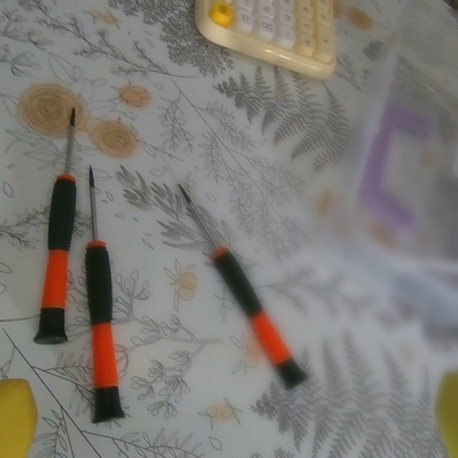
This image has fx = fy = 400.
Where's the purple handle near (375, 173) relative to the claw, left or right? Right.
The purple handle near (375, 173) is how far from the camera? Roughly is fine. 341 millimeters.
